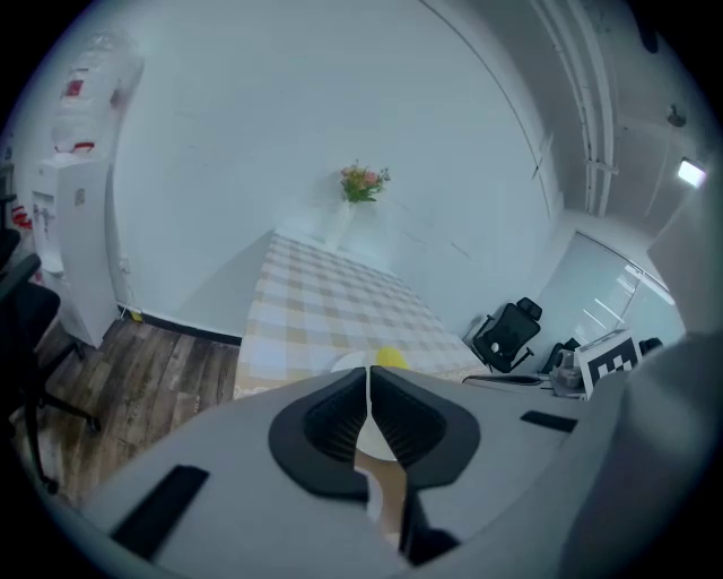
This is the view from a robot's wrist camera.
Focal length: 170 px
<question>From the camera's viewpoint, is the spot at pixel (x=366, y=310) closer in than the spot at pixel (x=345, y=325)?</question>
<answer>no</answer>
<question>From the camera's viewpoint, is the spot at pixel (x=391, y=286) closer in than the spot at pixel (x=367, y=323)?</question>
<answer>no</answer>
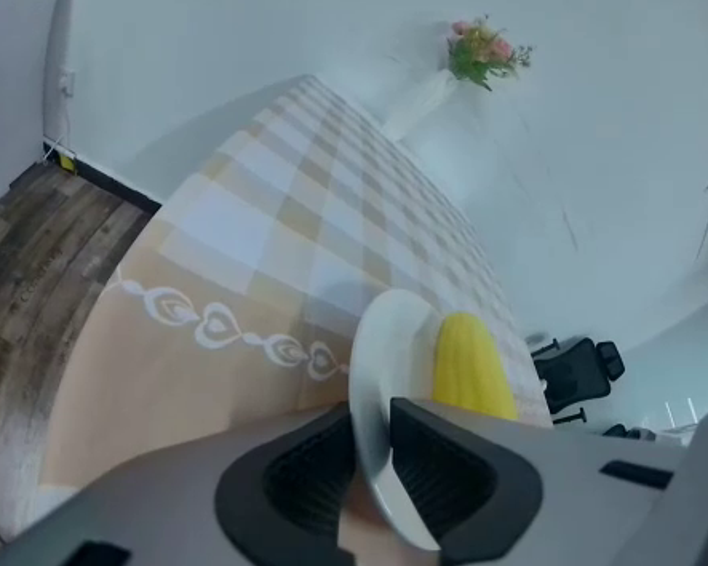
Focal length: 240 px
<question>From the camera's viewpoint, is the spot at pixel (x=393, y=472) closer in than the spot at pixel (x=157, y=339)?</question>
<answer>no</answer>
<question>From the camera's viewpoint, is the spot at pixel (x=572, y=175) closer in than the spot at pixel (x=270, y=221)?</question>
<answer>no</answer>
